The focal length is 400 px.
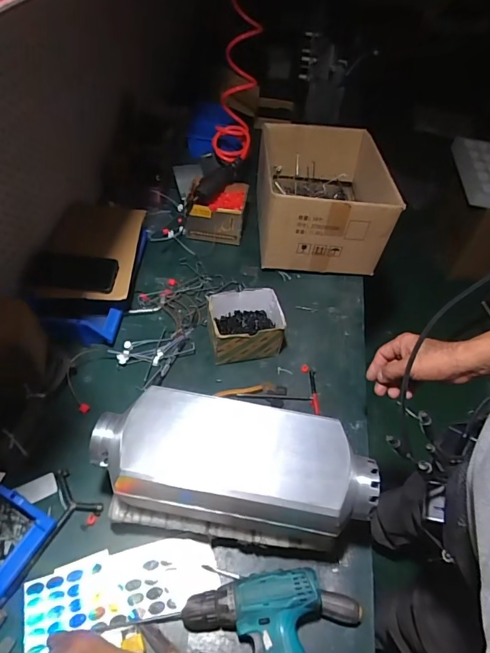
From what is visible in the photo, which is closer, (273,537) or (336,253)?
(273,537)

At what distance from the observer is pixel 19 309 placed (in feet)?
2.297

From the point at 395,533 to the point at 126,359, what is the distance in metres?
0.814

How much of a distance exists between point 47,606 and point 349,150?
118.3 cm

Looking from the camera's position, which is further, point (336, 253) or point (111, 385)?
point (336, 253)

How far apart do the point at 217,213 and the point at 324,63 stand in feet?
2.621

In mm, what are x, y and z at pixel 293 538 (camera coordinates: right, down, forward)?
(68, 300, 570)

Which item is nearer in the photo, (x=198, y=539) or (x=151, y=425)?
(x=151, y=425)

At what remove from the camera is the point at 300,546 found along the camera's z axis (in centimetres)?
57.2

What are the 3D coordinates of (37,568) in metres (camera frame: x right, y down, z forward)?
(-0.299, 0.349, 0.580)

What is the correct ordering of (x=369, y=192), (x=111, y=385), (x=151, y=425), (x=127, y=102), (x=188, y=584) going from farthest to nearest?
1. (x=369, y=192)
2. (x=127, y=102)
3. (x=111, y=385)
4. (x=188, y=584)
5. (x=151, y=425)

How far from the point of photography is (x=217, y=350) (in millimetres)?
785

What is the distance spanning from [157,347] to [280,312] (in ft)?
0.867

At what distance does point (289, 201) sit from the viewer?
856mm

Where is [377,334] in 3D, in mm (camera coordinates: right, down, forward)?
(613, 37, 1858)

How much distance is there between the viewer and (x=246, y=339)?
761mm

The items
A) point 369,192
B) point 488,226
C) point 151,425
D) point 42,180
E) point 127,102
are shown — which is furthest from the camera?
point 488,226

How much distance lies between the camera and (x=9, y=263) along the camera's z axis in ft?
2.673

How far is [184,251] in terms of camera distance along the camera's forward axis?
1044mm

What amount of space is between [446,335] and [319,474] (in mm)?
1499

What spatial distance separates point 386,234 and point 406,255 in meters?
1.405

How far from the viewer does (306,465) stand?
510mm

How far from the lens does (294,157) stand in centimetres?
114.0
